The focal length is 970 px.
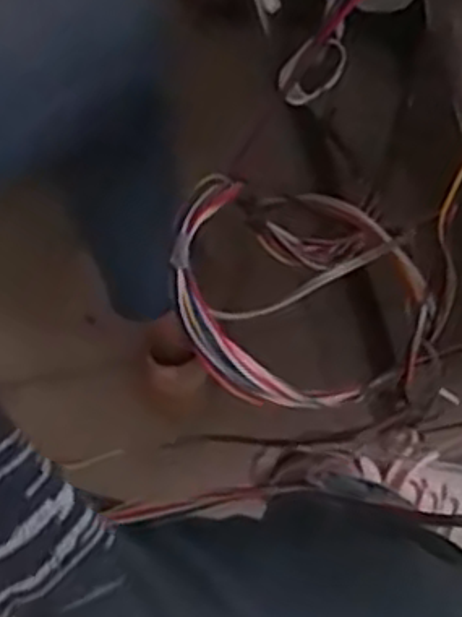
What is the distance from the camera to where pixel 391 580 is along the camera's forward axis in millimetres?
391

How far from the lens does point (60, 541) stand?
289 millimetres

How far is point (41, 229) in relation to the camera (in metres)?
1.005

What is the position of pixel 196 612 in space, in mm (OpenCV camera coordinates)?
(-13, 115, 374)

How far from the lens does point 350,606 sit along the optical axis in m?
0.379

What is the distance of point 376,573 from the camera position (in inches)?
15.57

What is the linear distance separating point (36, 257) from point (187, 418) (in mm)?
241

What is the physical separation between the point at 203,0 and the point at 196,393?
0.630 meters

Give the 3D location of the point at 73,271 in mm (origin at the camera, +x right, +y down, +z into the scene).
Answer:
(-166, -39, 1016)

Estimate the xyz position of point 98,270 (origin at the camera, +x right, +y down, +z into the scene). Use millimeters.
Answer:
(-139, -40, 1009)

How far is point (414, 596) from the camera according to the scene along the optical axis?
1.254 feet

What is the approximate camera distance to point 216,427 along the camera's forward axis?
3.487 ft

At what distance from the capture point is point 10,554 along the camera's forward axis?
0.919 feet

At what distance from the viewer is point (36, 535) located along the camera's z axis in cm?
28.6

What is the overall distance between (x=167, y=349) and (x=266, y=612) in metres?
0.665
